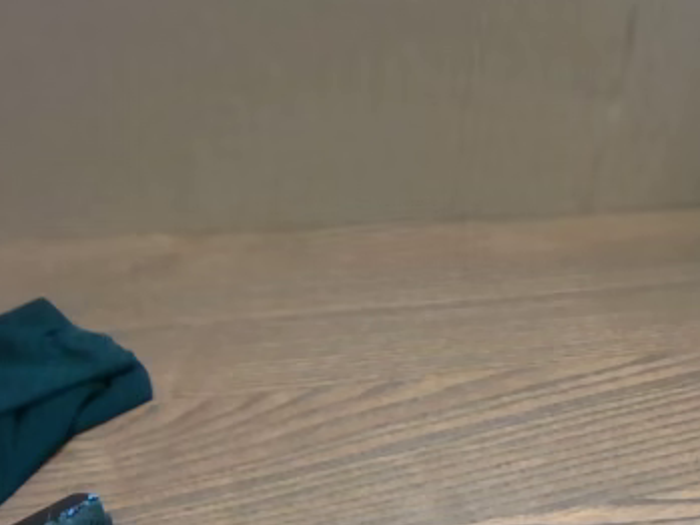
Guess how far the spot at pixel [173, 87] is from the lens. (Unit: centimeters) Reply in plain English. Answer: The z-distance from the camera to the spot at pixel [173, 87] is 55.4 centimeters.
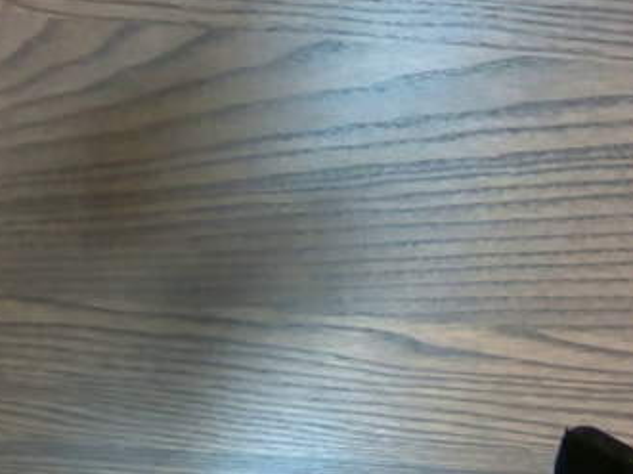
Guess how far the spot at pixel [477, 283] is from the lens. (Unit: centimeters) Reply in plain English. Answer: The z-distance from the camera to the spot at pixel [477, 283] is 28.6 centimeters.
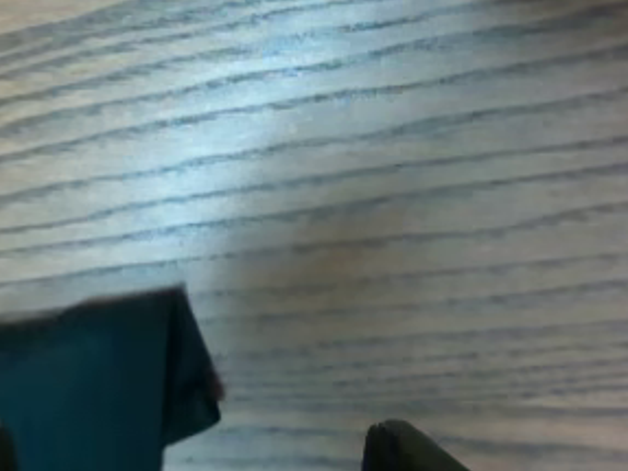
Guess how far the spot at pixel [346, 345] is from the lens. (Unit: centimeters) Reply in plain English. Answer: The z-distance from the camera to the spot at pixel [346, 345] is 20.3 centimeters.
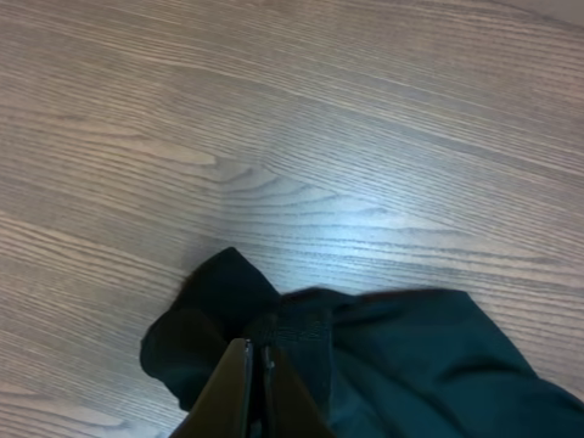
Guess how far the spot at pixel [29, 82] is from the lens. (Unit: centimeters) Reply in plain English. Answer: The z-distance from the camera to the spot at pixel [29, 82] is 39.7 centimeters.
